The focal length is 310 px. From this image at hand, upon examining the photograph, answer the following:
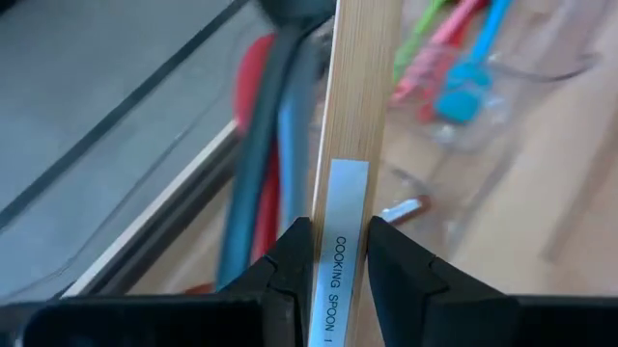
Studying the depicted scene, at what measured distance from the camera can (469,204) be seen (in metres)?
0.244

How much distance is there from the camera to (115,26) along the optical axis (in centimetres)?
164.6

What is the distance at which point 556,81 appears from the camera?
0.277 m

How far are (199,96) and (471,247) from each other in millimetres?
1508

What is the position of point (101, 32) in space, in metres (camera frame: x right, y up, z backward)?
(-1.111, 0.765, -1.639)

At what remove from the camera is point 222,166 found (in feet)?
0.886

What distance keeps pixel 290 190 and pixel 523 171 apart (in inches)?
7.76

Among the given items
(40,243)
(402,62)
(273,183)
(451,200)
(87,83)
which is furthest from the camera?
(87,83)

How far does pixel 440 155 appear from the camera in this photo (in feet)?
0.861

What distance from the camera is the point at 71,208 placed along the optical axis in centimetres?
133.0

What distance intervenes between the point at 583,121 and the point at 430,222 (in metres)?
0.160

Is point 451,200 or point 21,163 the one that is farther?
point 21,163

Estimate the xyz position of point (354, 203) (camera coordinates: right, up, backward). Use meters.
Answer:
(0.013, -0.008, -0.097)

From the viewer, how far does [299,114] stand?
0.609ft

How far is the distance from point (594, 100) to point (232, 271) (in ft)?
1.062

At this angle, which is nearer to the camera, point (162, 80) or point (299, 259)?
point (299, 259)

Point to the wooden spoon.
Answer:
[352,106]

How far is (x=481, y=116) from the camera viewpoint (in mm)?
272
